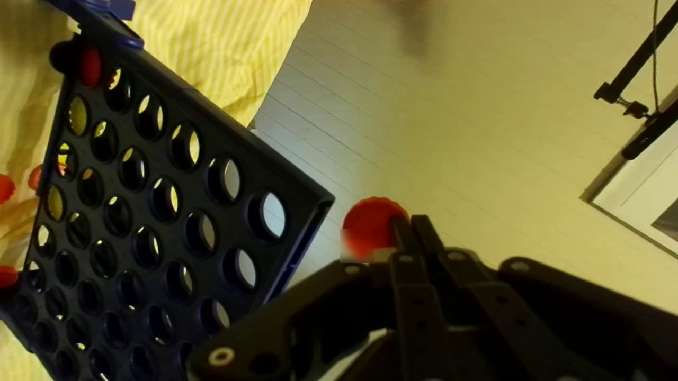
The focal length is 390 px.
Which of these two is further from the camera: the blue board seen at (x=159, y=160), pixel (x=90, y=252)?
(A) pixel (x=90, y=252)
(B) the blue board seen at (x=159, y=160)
(A)
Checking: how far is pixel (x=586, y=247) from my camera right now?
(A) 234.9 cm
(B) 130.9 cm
(B)
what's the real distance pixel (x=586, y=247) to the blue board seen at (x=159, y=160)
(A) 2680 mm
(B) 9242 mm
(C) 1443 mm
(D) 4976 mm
(C)
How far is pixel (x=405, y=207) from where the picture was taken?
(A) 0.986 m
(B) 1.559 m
(B)
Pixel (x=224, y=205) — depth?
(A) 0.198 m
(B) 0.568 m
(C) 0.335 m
(A)
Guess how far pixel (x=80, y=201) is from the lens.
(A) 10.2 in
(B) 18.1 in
(A)
